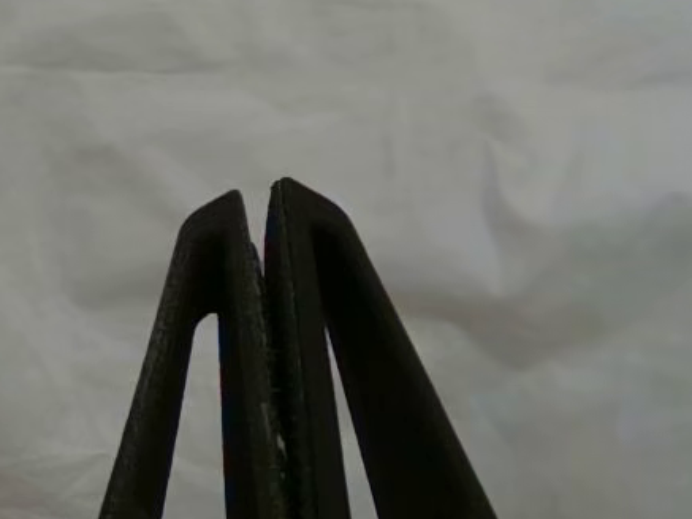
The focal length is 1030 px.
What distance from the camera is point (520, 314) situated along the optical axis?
1.338 ft

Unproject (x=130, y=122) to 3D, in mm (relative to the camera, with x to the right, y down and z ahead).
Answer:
(-87, -56, 409)

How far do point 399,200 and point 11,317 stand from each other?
0.165 metres

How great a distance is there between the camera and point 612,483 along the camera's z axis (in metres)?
0.404

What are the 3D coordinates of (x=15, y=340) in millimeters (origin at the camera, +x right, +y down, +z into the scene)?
(-138, 33, 414)

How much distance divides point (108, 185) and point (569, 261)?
17.9 cm

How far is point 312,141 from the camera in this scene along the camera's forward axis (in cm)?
41.2

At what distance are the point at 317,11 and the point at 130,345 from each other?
0.155 m

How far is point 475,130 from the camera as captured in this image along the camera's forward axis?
41.5 centimetres

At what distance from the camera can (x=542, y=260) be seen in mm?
405

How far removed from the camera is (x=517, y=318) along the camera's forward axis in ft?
1.337

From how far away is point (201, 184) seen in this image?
16.03 inches

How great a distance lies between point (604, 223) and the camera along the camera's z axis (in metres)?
0.398

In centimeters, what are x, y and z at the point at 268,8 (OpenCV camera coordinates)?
(-3.3, -10.2, 41.9)

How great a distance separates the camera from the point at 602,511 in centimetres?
40.7
